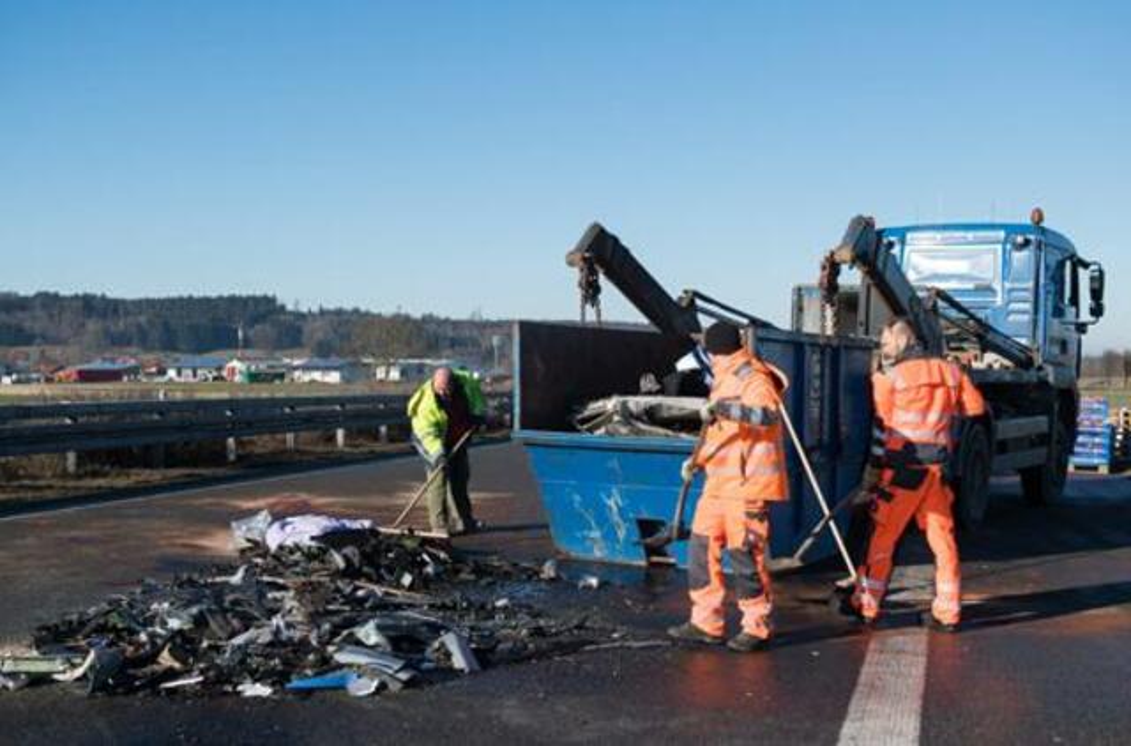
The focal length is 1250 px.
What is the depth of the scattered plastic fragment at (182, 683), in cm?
547.9
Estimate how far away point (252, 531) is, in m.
9.152
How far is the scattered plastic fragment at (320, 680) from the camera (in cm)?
550.0
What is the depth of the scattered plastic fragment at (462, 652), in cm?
588.3
